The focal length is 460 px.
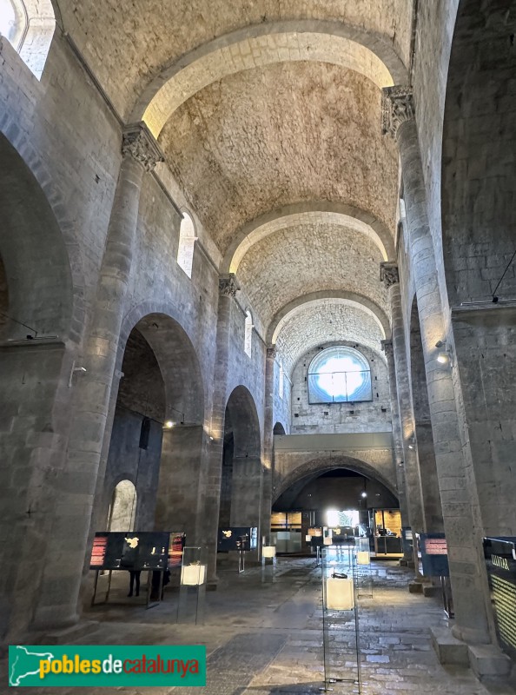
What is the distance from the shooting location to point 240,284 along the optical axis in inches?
733

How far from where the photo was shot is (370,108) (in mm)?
12438

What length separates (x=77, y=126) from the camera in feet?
29.2

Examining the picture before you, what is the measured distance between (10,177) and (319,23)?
8220 millimetres

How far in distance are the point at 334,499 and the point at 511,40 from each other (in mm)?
27592

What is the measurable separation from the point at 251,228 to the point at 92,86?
27.7 feet

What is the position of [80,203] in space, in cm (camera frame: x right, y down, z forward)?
(-342, -277, 877)

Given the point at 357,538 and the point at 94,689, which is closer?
the point at 94,689

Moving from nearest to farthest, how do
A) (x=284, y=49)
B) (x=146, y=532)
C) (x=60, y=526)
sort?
1. (x=60, y=526)
2. (x=146, y=532)
3. (x=284, y=49)

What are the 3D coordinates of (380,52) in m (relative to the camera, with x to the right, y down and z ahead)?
(2.73, -6.54, 10.11)

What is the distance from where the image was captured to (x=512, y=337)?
22.5 feet

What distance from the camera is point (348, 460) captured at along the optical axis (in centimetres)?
2306

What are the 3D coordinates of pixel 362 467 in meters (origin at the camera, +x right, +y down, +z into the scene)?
(5.53, 6.35, 24.06)

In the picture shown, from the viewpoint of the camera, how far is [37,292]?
8.31 m

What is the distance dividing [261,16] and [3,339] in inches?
382

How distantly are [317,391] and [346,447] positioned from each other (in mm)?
8720

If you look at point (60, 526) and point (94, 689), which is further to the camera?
point (60, 526)

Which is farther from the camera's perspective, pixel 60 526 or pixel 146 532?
pixel 146 532

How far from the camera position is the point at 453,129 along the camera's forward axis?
6641mm

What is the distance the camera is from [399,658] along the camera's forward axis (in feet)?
19.3

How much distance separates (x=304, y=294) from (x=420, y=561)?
1517cm

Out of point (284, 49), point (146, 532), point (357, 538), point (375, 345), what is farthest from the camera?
point (375, 345)

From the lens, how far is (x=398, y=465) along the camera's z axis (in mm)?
19156
